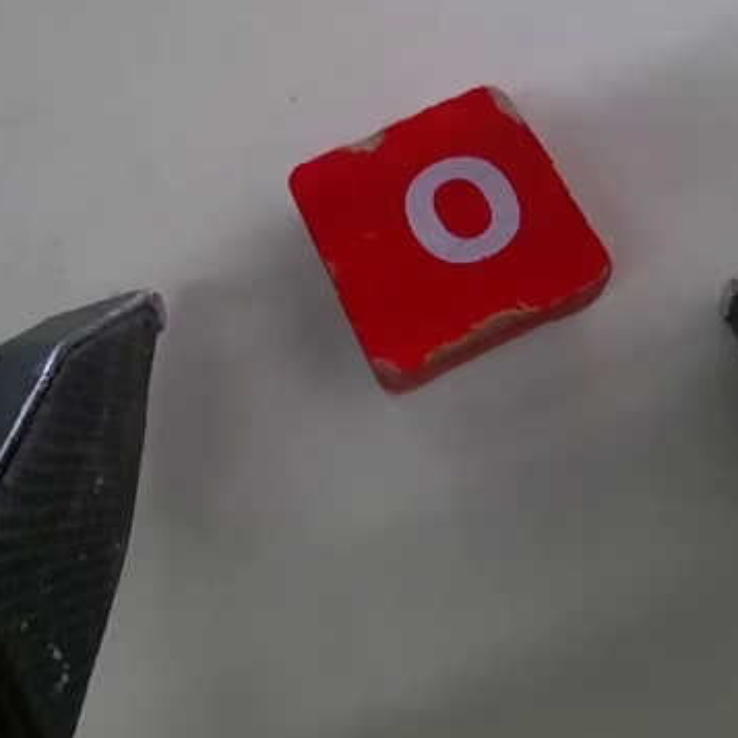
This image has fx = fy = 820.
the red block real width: 3.1 cm
